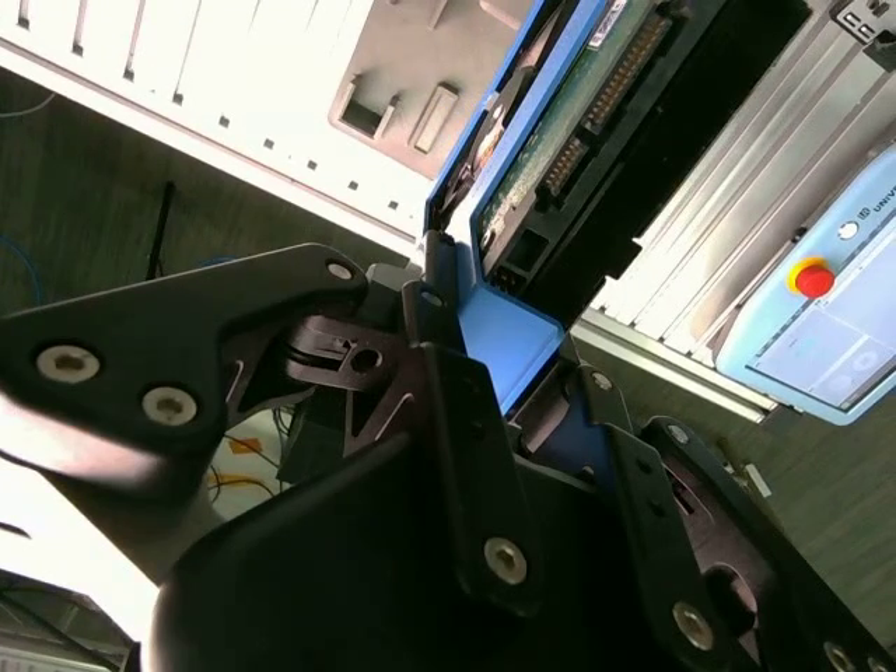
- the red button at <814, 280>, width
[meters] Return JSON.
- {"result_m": 0.03}
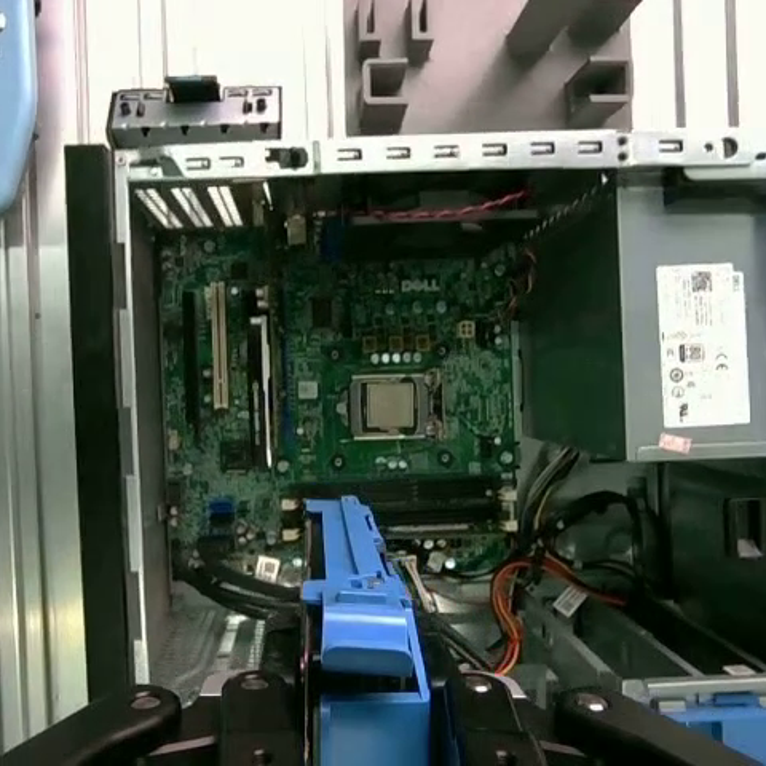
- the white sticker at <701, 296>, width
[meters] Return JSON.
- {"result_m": 0.04}
